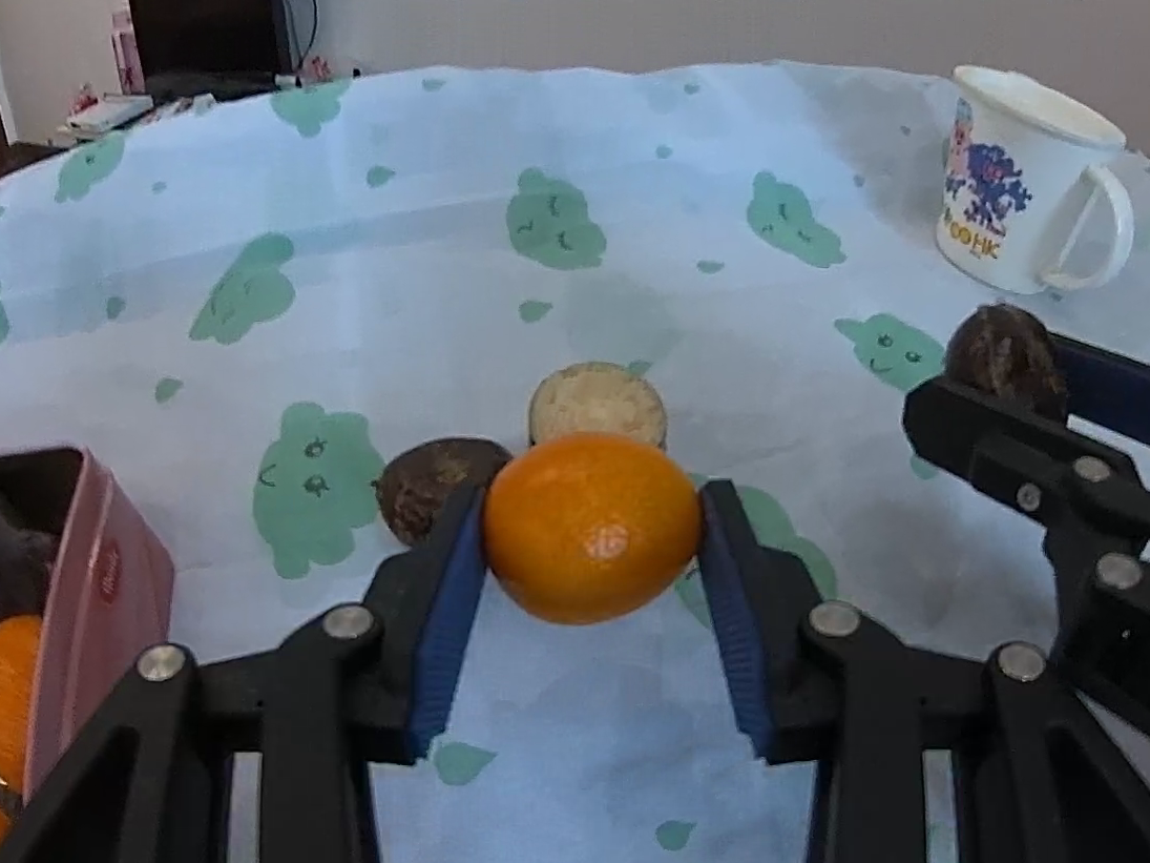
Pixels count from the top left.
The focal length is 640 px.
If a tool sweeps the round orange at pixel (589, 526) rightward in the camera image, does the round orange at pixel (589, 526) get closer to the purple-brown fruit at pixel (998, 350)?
yes
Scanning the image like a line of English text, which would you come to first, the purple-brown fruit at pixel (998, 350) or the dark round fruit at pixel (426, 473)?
the dark round fruit
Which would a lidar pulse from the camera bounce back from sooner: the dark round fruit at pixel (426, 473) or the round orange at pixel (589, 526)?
the round orange
